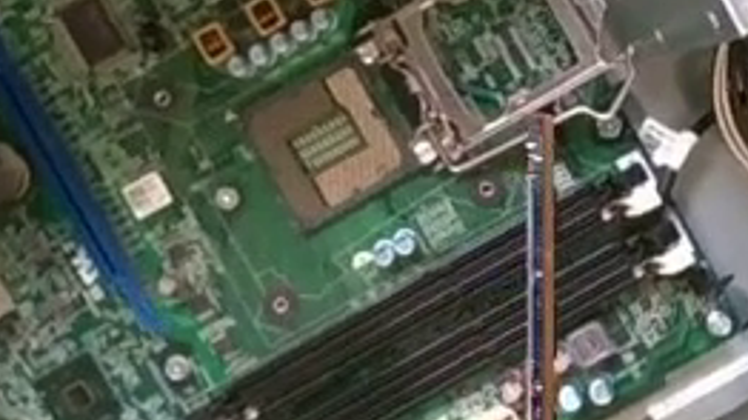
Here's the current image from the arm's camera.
**Question:** Before grasping, the arm should get the motherboard at <152, 158> into the image centre. Should the camera yaw left or right?
**Answer:** Left.

**Question:** If this photo were rotated 90 degrees clockwise, would the motherboard at <152, 158> end up nearer the top or bottom?
**Answer:** Top.

